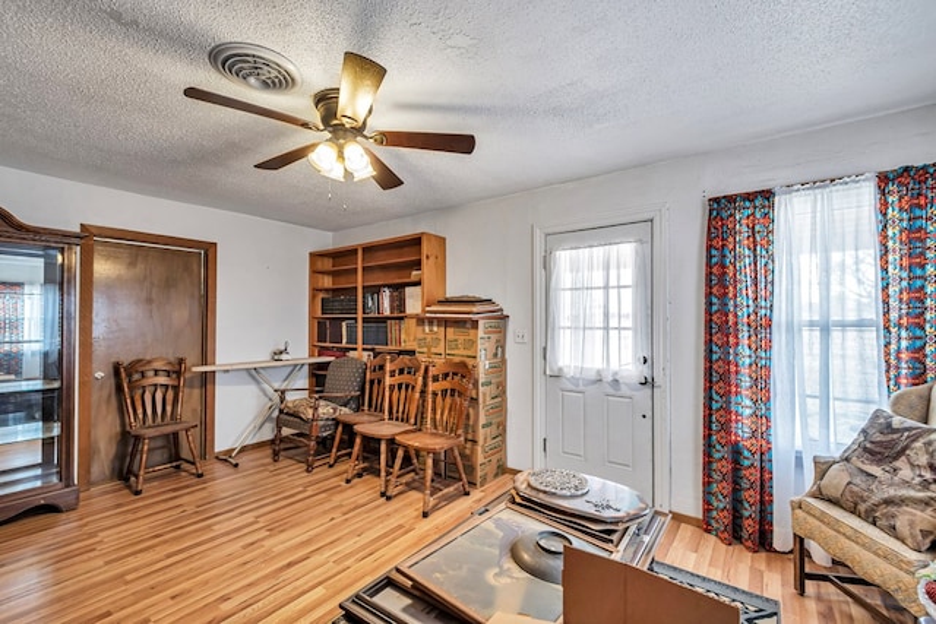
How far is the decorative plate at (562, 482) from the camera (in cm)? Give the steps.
Edges: (527, 476), (589, 488)
True span ~ 21.9 cm
Span in pixels = sqrt((589 - 527)**2 + (488 - 476)**2) = 63 px
Focal length ~ 420 px
Distance = focal length * true span / span in pixels = 420 * 21.9 / 63 = 146.0 cm
